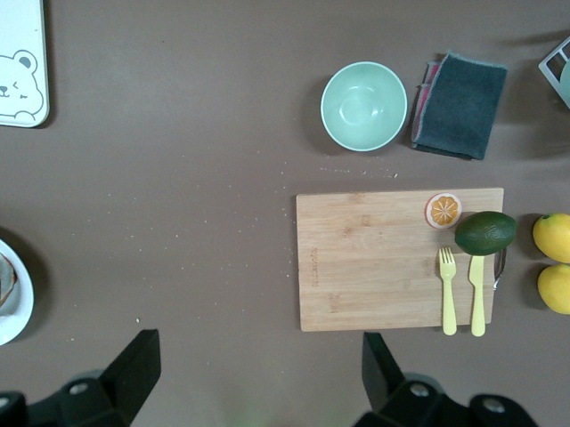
- If a curtain were drawn across the photo starting from the right edge, would the plate at 16,309 be hidden before the centre is?
- No
- The plate at 16,309 should sit in the middle of the final image. Trimming is not allowed, only adding canvas: which side, right or left?
- Left
